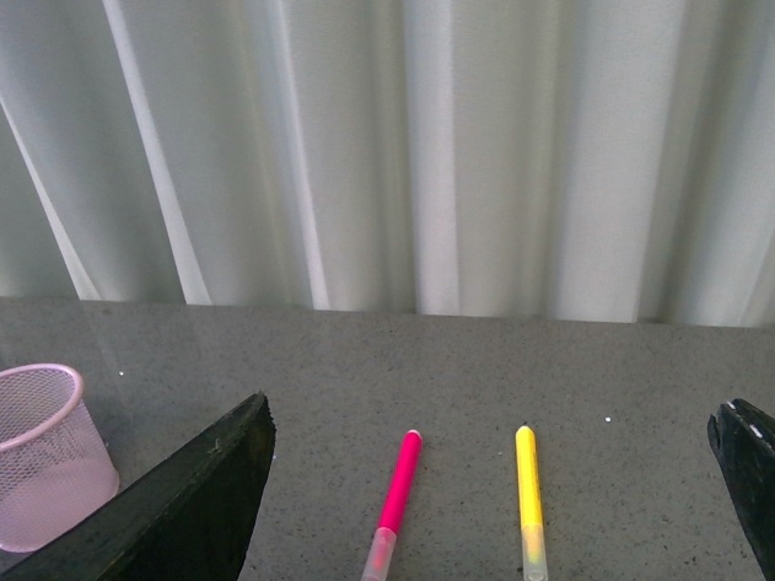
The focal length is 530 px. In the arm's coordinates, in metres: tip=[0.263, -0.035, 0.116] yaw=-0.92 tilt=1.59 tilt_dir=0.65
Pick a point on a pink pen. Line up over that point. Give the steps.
Pink pen: at (381, 547)
Spot straight below the gripper: below the picture
Error right in the picture ≈ -0.065 m
Error up in the picture ≈ 0.151 m
Picture right, in the arm's axes = (cos(yaw), sin(yaw)) = (cos(-0.92), sin(-0.92)) = (0.606, -0.796)
Picture up, in the arm's axes = (-sin(yaw), cos(yaw)) = (0.796, 0.606)
Move = error right × picture right + error up × picture up = -0.065 × (0.606, -0.796) + 0.151 × (0.796, 0.606) = (0.081, 0.143) m
Goal = tip + move = (0.263, -0.035) + (0.081, 0.143) = (0.344, 0.108) m
Distance to move = √(0.081² + 0.143²) = 0.164 m
Lined up already (within 0.02 m)? 0.164 ≥ 0.02, so no
